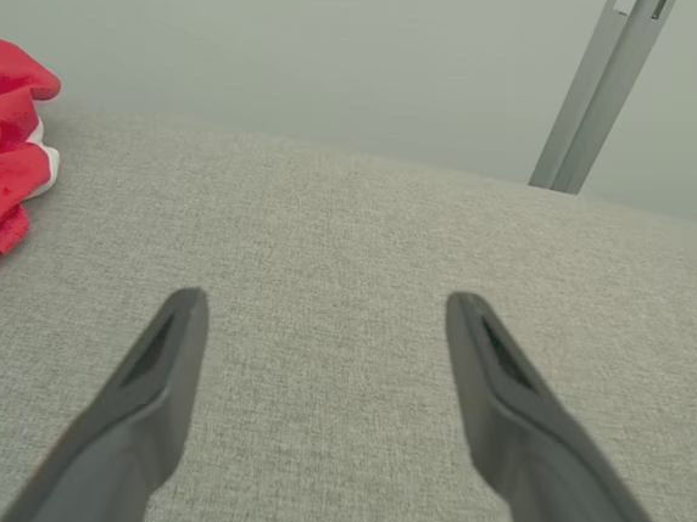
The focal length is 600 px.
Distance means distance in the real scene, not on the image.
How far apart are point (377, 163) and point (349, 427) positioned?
0.26 m

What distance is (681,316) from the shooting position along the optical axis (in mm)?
335

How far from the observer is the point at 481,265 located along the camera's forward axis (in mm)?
335

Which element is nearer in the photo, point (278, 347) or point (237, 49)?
point (278, 347)

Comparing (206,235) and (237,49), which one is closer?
(206,235)

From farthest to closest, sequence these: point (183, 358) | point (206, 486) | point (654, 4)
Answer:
point (654, 4) → point (206, 486) → point (183, 358)

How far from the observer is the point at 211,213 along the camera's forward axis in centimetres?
31.9

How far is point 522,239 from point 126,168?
24.4 centimetres

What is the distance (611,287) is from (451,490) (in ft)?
0.61

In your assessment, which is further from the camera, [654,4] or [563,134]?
[563,134]

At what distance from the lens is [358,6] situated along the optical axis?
672mm

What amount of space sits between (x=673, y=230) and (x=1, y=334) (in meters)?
0.44

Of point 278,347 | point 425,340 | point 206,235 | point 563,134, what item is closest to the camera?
point 278,347

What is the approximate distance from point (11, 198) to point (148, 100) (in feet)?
1.65

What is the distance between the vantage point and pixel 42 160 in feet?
0.97

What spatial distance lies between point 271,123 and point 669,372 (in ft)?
1.85

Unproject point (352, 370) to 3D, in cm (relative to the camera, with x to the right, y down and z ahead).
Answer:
(0.2, 4.5, 24.5)

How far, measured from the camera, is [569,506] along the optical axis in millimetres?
68

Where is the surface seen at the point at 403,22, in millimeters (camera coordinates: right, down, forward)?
(62, -269, 681)

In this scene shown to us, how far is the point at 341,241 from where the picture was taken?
323mm

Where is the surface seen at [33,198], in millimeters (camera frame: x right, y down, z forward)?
(-164, -33, 298)

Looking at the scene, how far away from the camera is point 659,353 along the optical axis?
0.30 m

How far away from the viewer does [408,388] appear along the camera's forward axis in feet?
0.80
